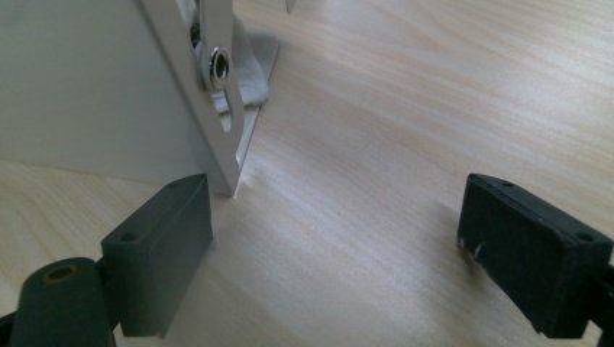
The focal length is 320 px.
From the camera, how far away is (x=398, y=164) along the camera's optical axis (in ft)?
0.39

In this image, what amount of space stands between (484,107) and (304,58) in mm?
80

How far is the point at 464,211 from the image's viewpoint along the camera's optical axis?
87mm

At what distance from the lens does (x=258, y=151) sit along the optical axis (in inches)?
4.75

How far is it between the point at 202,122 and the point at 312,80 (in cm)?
7.4

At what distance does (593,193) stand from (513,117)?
0.125 feet

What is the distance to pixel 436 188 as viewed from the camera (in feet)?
0.37

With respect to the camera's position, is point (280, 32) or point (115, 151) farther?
point (280, 32)

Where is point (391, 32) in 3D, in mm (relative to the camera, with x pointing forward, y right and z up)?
(152, 41, 68)

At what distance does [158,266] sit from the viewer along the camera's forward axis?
0.06m

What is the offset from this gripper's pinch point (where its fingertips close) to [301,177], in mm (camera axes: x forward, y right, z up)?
(3, -10, 5)

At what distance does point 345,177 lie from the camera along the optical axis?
115 mm

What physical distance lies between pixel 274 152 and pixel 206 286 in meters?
0.05

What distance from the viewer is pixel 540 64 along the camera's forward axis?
0.14m

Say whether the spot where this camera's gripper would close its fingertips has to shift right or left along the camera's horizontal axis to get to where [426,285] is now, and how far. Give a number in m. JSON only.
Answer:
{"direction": "right", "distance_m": 0.028}

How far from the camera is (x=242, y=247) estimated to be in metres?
0.10

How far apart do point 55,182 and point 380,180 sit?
4.68 inches

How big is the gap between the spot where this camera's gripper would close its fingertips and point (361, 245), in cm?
2.1

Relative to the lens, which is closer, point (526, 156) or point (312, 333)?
point (312, 333)

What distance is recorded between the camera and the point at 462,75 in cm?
13.8

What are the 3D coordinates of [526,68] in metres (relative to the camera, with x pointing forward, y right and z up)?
(0.140, 0.099, 0.047)

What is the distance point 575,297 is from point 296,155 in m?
0.09

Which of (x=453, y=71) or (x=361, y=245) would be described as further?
(x=453, y=71)

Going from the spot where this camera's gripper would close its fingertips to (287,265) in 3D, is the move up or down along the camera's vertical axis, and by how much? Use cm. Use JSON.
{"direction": "down", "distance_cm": 2.3}

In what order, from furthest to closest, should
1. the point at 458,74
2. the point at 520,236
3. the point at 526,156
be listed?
the point at 458,74
the point at 526,156
the point at 520,236

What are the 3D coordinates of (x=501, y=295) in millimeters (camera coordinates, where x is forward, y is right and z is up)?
(95, 60, -37)

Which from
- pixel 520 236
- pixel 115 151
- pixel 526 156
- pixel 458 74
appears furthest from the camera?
pixel 458 74
